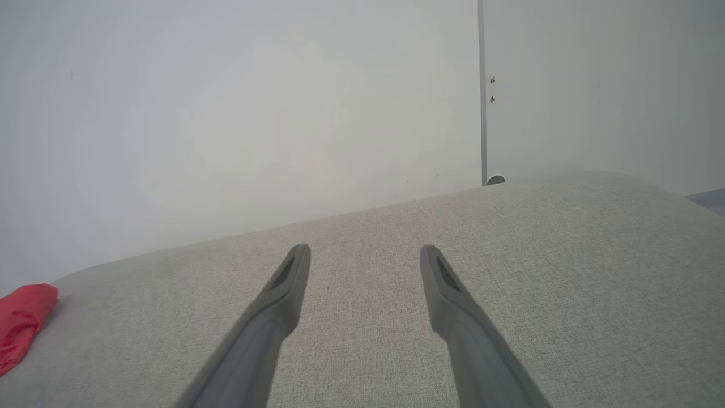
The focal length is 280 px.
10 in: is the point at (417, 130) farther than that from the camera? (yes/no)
Yes
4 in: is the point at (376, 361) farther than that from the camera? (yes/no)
Yes
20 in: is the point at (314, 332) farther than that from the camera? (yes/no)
No
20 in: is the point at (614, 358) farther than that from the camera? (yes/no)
No
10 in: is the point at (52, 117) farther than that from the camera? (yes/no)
Yes
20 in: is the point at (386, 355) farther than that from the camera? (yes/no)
No
